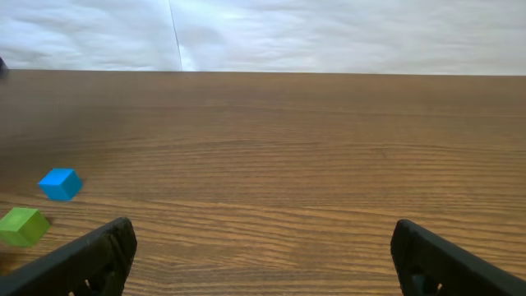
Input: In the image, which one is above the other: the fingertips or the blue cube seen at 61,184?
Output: the blue cube seen at 61,184
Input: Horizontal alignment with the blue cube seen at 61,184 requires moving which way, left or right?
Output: left
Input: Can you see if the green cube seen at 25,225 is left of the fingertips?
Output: yes
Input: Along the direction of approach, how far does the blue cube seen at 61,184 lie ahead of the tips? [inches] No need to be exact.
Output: roughly 7 inches
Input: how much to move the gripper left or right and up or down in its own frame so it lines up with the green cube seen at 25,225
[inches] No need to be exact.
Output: left by 9 inches / down by 4 inches
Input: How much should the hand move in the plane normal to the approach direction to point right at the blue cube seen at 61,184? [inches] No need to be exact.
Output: left by 9 inches / down by 4 inches
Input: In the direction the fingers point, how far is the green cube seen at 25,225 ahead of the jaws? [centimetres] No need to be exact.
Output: roughly 11 centimetres
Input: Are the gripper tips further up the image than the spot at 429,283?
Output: yes
